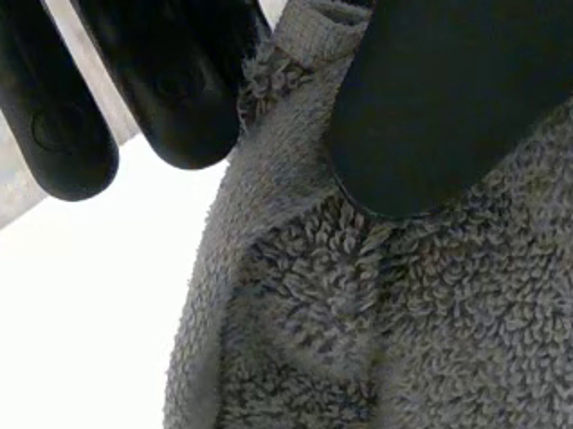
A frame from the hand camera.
How much farther away does the surface at (139, 249) sit than the surface at (47, 401) in mm? Roughly is fine.

Estimated 103 mm.

Tell me the distance from the viewpoint to the surface at (157, 74). I need it in mm. Roughly is fine.

I'd estimate 121 mm.

Estimate depth: the surface at (157, 31). I need it in mm. Roughly is fine.

That's 122 mm.

How much farther from the viewer is the surface at (191, 199) than the surface at (186, 101) in mm? Roughly is fine.

About 434 mm further away.

Give the depth of the surface at (146, 159) relative to the camera. I need it in mm. Roughly is fine.

Roughly 668 mm from the viewpoint.

